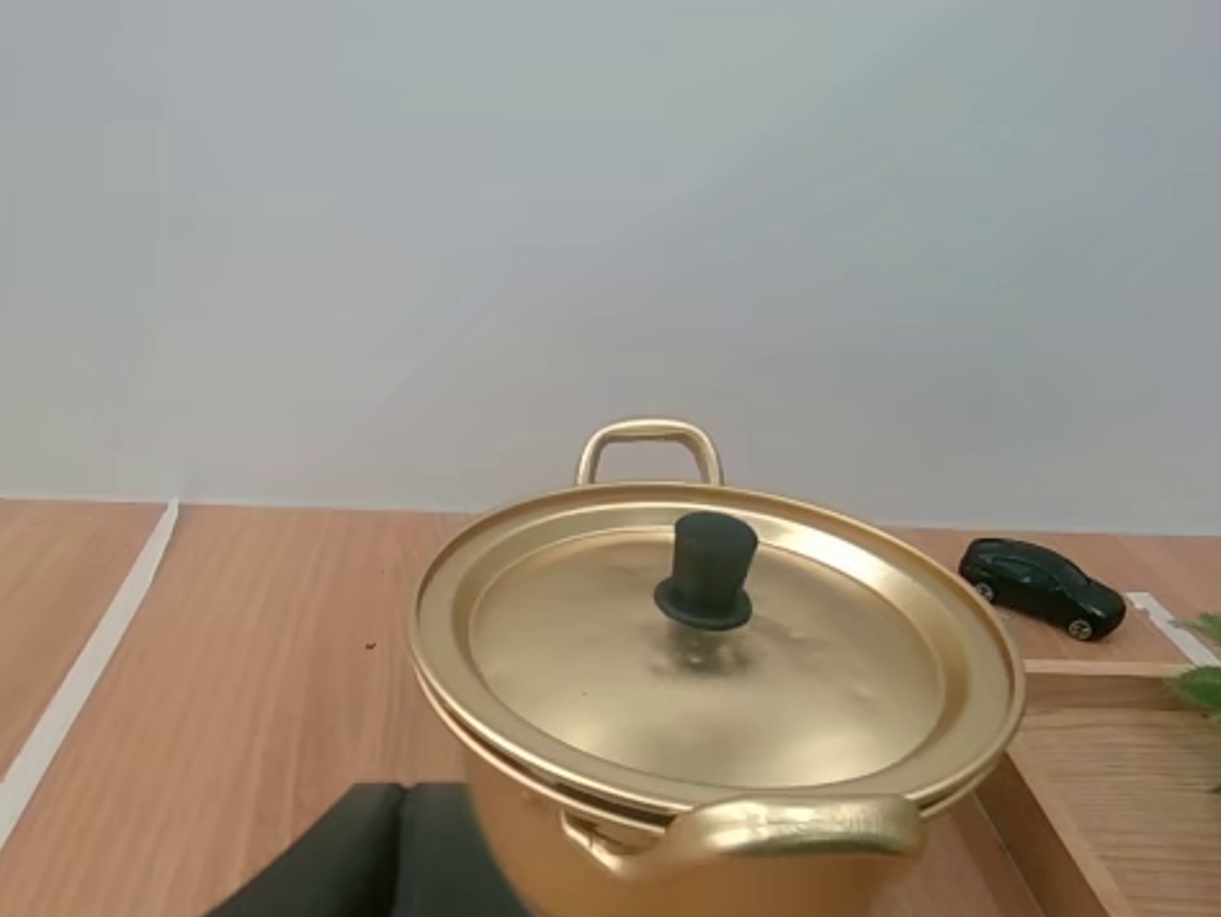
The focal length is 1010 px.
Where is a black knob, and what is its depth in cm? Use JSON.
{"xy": [714, 544], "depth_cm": 27.1}
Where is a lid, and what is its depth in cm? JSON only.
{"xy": [673, 647], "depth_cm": 26.9}
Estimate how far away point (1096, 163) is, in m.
0.417
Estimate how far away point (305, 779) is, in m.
0.329
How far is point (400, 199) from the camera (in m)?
0.422
